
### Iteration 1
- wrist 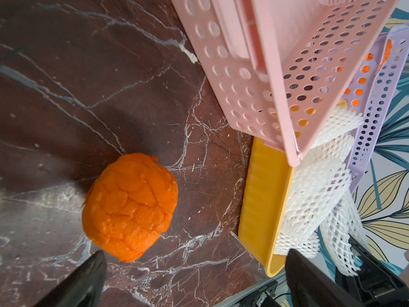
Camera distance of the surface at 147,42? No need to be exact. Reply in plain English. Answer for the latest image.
It's 13 cm away.

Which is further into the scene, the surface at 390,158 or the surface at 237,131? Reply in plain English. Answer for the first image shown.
That would be the surface at 390,158.


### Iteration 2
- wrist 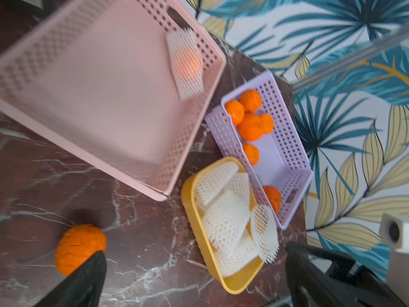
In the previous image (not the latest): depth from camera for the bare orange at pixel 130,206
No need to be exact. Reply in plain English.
Estimated at 10 cm.

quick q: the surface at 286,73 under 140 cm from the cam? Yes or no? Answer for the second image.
Yes

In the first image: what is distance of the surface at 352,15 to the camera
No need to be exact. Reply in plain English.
It's 23 cm away.

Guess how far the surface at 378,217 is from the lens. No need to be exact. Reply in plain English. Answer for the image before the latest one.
It's about 60 cm away.

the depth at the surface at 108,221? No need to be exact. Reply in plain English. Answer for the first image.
Around 10 cm.

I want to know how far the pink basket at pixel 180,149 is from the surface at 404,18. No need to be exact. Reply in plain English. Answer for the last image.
Just about 76 cm.

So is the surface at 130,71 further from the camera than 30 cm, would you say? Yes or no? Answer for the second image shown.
Yes

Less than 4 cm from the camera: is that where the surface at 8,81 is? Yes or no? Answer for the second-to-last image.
No

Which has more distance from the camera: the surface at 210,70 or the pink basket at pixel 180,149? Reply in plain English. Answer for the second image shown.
That would be the surface at 210,70.

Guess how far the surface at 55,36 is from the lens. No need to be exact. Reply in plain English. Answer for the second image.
The depth is 25 cm.

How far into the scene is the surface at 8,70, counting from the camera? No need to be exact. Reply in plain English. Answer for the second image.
It's 20 cm away.

